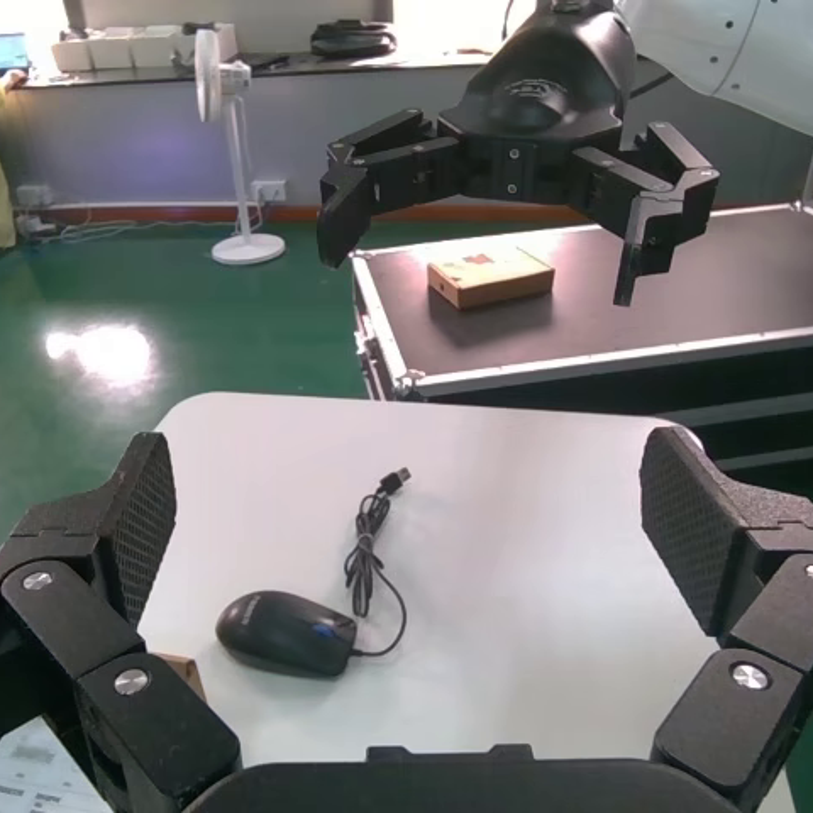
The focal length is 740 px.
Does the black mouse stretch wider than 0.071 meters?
no
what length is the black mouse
0.10 meters
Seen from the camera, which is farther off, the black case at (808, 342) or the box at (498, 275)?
the box
